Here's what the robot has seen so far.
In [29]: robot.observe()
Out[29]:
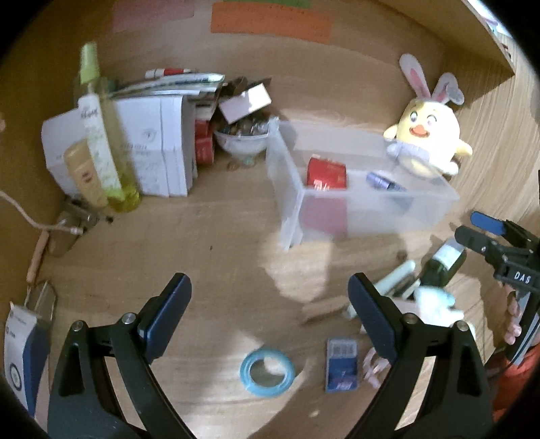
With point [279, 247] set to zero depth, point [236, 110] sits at 5.2 cm.
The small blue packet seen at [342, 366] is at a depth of 12.6 cm.
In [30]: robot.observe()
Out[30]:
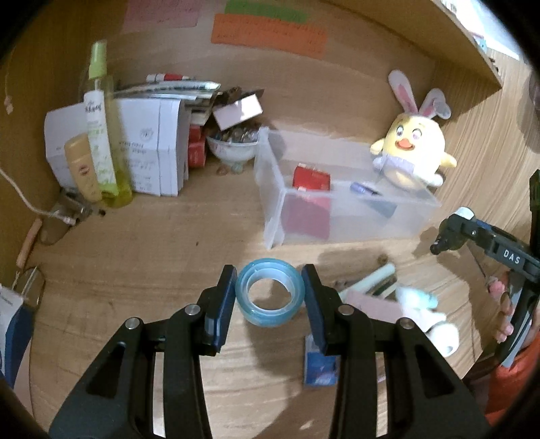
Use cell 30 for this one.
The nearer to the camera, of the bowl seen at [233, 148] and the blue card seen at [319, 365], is the blue card.
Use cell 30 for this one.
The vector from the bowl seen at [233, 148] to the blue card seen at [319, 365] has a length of 29.3 cm.
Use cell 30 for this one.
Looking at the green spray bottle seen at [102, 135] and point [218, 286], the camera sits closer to point [218, 286].
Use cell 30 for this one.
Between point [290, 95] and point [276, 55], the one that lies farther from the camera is point [290, 95].
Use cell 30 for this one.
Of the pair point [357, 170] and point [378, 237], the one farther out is point [357, 170].
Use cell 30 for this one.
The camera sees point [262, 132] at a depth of 27.4 cm.
